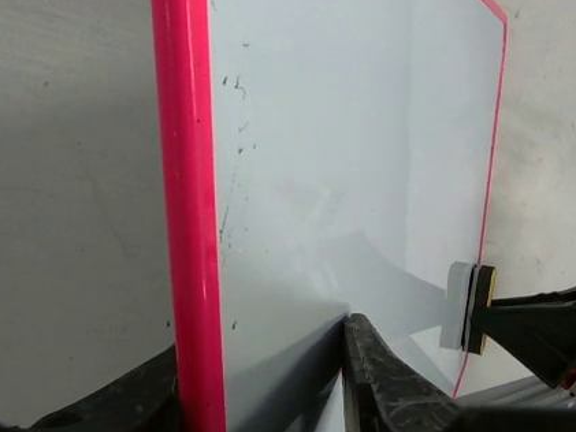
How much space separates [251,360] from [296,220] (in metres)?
0.033

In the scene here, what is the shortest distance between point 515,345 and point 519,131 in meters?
0.192

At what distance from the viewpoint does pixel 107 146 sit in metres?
0.240

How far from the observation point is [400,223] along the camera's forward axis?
198 millimetres

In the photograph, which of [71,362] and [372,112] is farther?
[71,362]

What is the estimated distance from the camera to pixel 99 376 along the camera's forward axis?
0.840 feet

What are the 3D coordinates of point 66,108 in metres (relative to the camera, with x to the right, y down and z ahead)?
(-0.090, -0.043, 0.226)

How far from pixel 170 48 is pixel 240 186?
28 millimetres

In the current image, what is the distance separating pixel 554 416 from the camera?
0.033 meters

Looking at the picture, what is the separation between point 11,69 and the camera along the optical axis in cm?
21.1

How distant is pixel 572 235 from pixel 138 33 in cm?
55.4

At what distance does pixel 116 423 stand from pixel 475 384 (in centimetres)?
52.6

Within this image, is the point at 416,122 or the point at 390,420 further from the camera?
the point at 416,122

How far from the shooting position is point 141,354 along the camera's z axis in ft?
0.885

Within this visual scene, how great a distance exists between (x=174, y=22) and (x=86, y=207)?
175mm

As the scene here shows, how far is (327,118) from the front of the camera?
0.134 metres

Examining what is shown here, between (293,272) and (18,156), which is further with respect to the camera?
(18,156)

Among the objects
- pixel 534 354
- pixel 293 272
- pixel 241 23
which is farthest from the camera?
pixel 534 354

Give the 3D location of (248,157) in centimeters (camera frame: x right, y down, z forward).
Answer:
(-0.7, -1.1, 10.2)

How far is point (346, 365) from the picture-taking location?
0.124 m

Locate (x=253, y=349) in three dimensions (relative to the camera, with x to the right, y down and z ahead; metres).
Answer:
(-0.007, 0.027, 0.105)

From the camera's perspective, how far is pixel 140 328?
0.266 m

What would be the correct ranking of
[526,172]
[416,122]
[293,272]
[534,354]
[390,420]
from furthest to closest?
[526,172]
[534,354]
[416,122]
[293,272]
[390,420]
